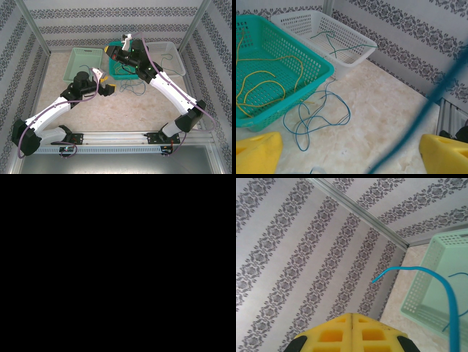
Operator: Where along the depth axis is the spot at 267,346, counting from the camera?
Robot: I'd estimate 56.7cm.
Operator: the spot at 353,332 further than 20cm from cam
(Y/N)
Robot: N.
Operator: Can you tell how far the spot at 236,296 is from the camera?
Robot: It's about 52.8cm away.
Operator: Given 100cm, is the spot at 390,317 nearer the camera than that? (Y/N)
Robot: Y.
Operator: How far would I have to move to get from the spot at 390,317 to the spot at 322,215 in a straight line?
Robot: They're about 57.0cm apart.
Operator: The spot at 236,296 from the spot at 267,217, distance?
Robot: Close to 33.1cm.
Operator: Which is at less depth: the spot at 267,217 or the spot at 341,293?
Robot: The spot at 267,217 is closer to the camera.
